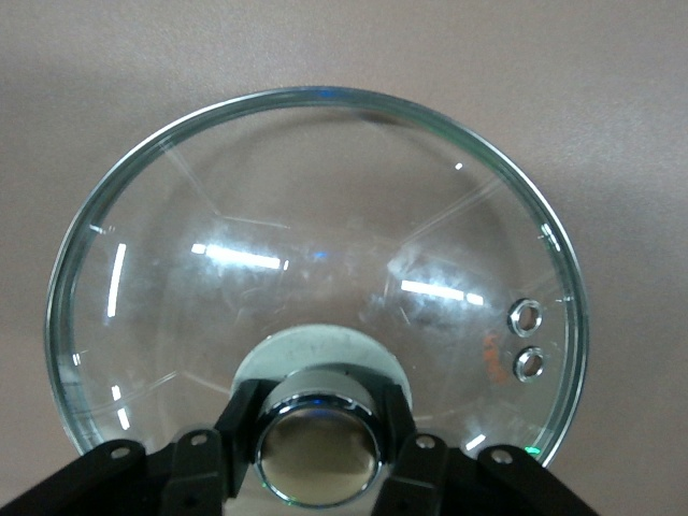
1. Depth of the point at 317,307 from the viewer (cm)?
approximately 21.3 cm
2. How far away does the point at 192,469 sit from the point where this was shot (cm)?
approximately 9.9 cm
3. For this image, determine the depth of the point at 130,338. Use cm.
approximately 21.8 cm
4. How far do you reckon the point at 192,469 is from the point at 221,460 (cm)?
approximately 1.0 cm
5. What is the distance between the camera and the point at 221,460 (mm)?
approximately 107 mm
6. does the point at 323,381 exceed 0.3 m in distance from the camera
nope
